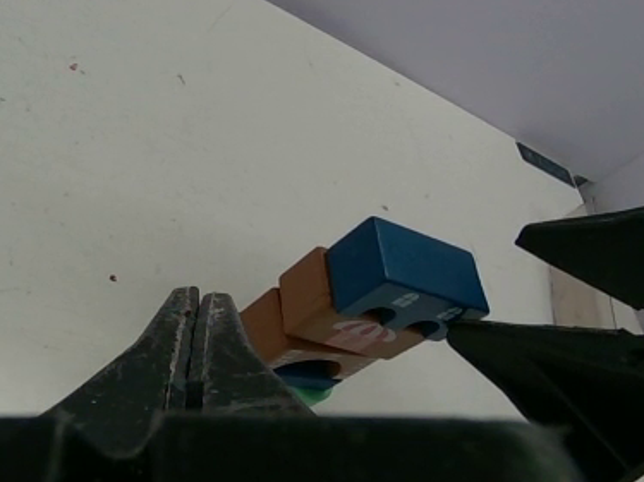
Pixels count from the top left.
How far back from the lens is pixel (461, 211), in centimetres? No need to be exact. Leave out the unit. 68
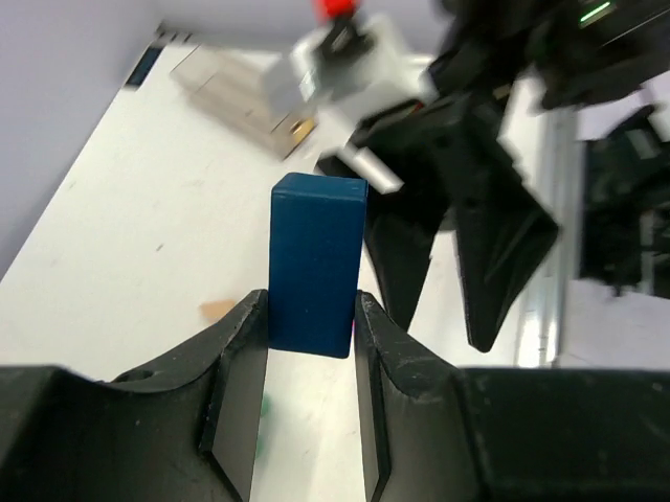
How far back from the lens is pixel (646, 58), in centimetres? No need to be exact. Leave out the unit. 22
